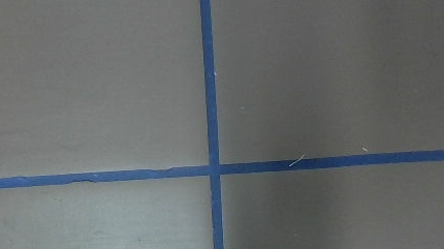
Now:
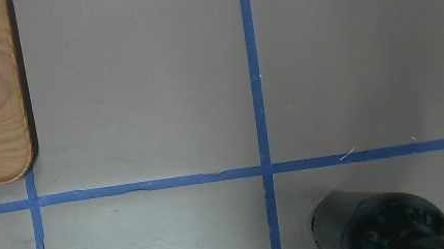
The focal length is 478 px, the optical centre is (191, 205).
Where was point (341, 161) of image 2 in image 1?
[290, 167]
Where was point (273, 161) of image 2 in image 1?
[221, 162]
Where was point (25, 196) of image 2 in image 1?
out of view
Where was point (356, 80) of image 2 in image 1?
[312, 85]
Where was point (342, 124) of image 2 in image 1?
[294, 129]
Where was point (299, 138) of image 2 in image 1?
[250, 141]
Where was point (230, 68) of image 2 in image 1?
[185, 64]
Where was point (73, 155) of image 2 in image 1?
[19, 140]
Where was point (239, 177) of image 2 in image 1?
[186, 175]
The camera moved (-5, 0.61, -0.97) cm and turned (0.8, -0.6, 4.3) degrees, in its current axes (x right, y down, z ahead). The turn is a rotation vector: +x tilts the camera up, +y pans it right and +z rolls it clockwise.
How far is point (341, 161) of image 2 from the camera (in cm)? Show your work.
Same point in image 1: (290, 167)
Lens distortion: small
Corrected for the turn = (290, 167) rotated by (-0.8, 0.6, -4.3) degrees = (292, 166)
Parallax in x = 292 - 341 = -49 px
Pixels from centre = 292 - 191 = 101 px
Depth = (focal length · move right - pixels from centre · move ahead) / parallax = (478 · (-5) - 101 · (-0.97)) / (-49) = (-2390 - (-97.97)) / (-49) = -2292.03 / (-49) = 46.8 cm
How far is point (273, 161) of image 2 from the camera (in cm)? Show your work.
Same point in image 1: (221, 162)
Lens distortion: small
Corrected for the turn = (221, 162) rotated by (-0.8, 0.6, -4.3) degrees = (223, 166)
Parallax in x = 223 - 273 = -50 px
Pixels from centre = 223 - 191 = 32 px
Depth = (focal length · move right - pixels from centre · move ahead) / parallax = (478 · (-5) - 32 · (-0.97)) / (-50) = (-2390 - (-31.04)) / (-50) = -2358.96 / (-50) = 47.2 cm
